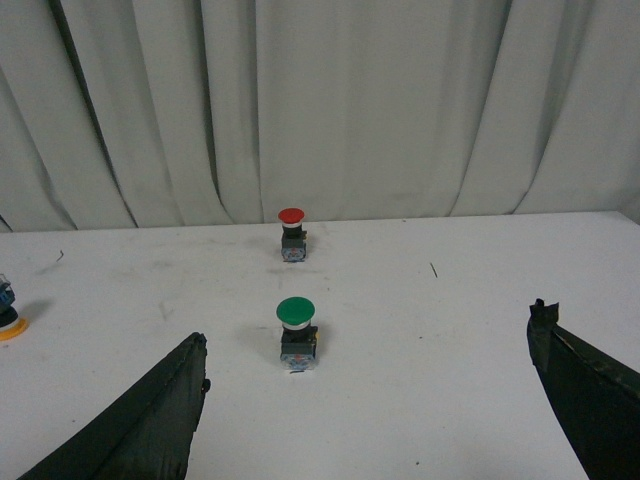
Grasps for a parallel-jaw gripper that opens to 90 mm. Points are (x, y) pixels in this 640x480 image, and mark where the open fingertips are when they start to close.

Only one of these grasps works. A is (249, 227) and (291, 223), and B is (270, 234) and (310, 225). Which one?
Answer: B

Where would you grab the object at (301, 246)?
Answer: [[272, 233], [311, 230]]

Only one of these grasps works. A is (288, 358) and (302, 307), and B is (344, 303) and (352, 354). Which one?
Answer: A

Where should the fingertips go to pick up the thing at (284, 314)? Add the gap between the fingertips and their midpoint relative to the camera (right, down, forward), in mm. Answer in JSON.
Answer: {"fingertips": [[269, 330], [325, 332]], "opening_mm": 59, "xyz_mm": [-24, 90, 415]}

